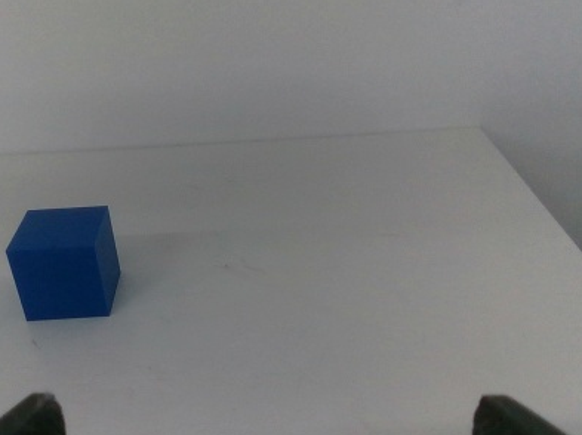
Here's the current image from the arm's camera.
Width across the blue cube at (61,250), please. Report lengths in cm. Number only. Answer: 6.7
